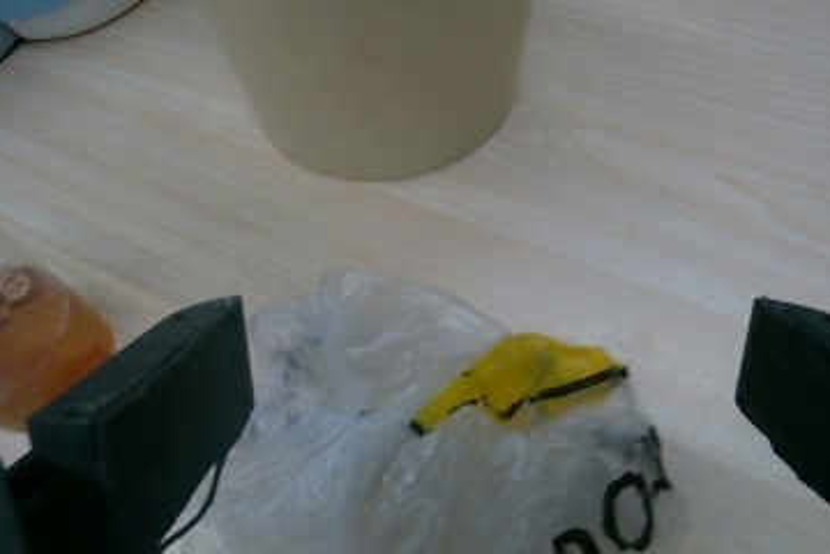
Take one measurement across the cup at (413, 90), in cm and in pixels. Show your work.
True size ≈ 11.8 cm
Opposite edges: (243, 90), (515, 90)
Size in the image = 515 - 243 = 272 px
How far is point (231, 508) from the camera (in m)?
0.15
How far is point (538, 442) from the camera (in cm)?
15.5
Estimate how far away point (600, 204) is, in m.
0.22
